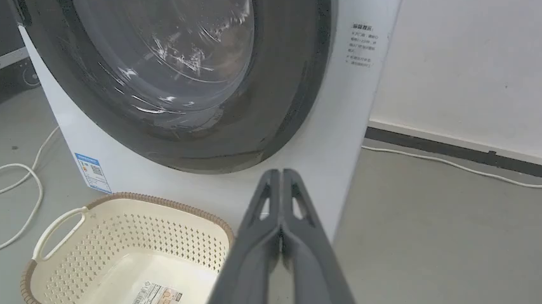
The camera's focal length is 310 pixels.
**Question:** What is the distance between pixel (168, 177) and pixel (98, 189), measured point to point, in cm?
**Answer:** 25.4

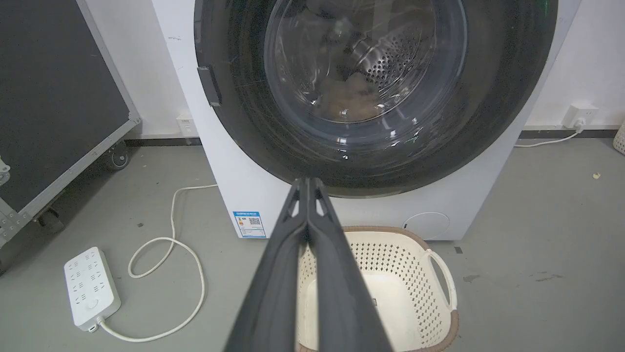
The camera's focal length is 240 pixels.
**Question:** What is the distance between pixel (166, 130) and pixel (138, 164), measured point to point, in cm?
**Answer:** 19.4

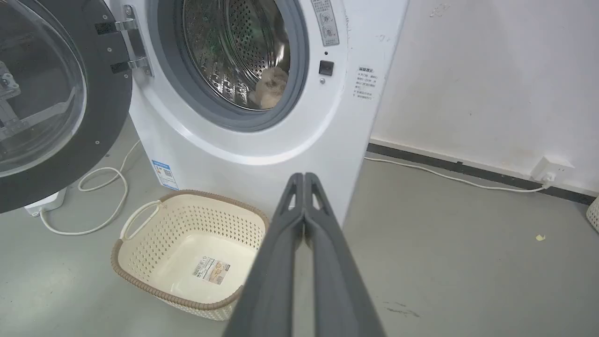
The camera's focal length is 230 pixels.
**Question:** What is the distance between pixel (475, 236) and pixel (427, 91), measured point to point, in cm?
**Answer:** 50.4

